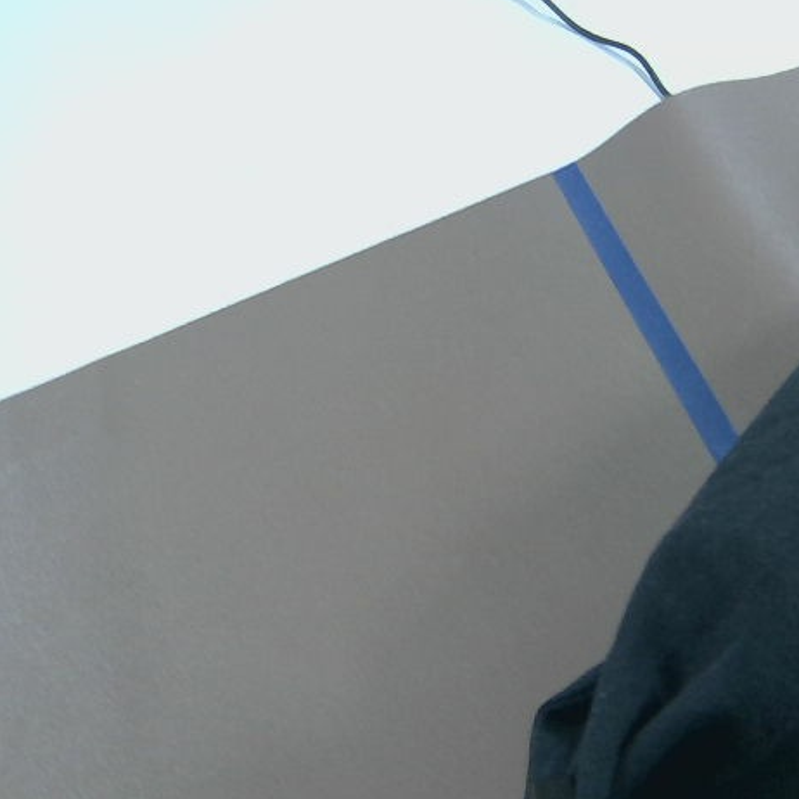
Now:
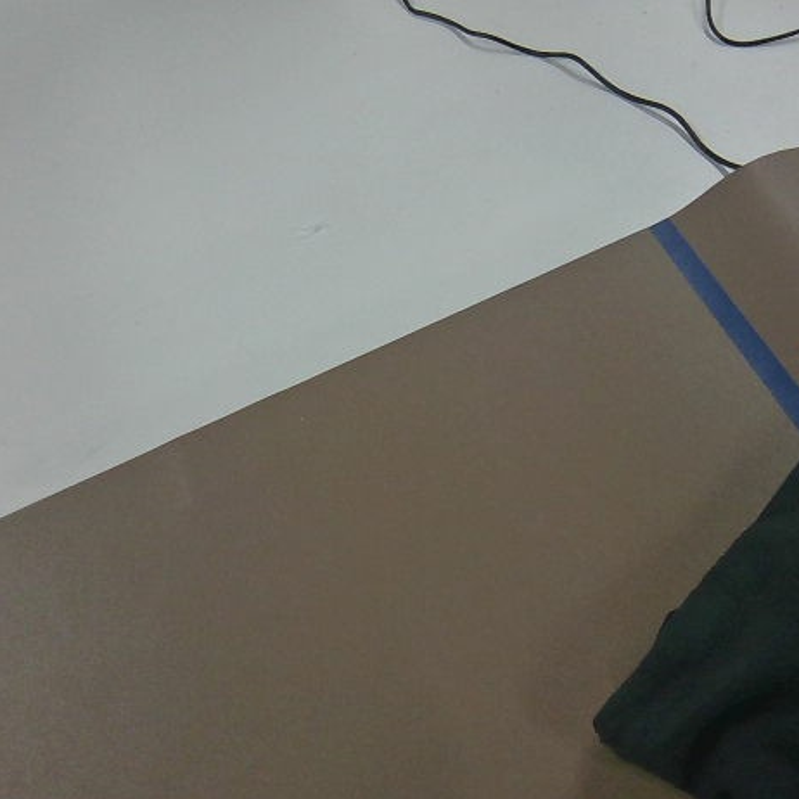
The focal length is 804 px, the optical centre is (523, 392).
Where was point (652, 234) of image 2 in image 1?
[555, 180]
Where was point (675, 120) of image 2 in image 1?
[636, 61]
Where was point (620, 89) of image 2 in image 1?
[580, 26]
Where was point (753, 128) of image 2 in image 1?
[724, 71]
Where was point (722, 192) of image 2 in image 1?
[639, 132]
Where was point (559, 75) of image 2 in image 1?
[516, 10]
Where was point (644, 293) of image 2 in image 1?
[536, 249]
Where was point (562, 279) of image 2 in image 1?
[447, 231]
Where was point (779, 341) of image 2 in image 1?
[683, 311]
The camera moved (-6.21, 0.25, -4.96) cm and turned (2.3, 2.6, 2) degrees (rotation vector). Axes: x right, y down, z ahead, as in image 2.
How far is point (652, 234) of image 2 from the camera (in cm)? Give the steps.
Same point in image 1: (555, 180)
Lens distortion: small
Without the rotation = (555, 180) rotated by (-2.3, -2.6, -2) degrees = (512, 214)
Parallax in x = 512 - 652 = -140 px
Pixels from centre = 512 - 523 = -11 px
Depth = (focal length * move right - pixels from centre * move ahead) / parallax = (804 * (-6.21) - (-11) * (-4.96)) / (-140) = (-4992.84 - 54.56) / (-140) = -5047.4 / (-140) = 36.1 cm
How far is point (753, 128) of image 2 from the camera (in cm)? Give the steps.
Same point in image 1: (724, 71)
Lens distortion: small
Without the rotation = (724, 71) rotated by (-2.3, -2.6, -2) degrees = (672, 105)
Parallax in x = 672 - 753 = -81 px
Pixels from centre = 672 - 523 = 149 px
Depth = (focal length * move right - pixels from centre * move ahead) / parallax = (804 * (-6.21) - 149 * (-4.96)) / (-81) = (-4992.84 - (-739.04)) / (-81) = -4253.8 / (-81) = 52.5 cm
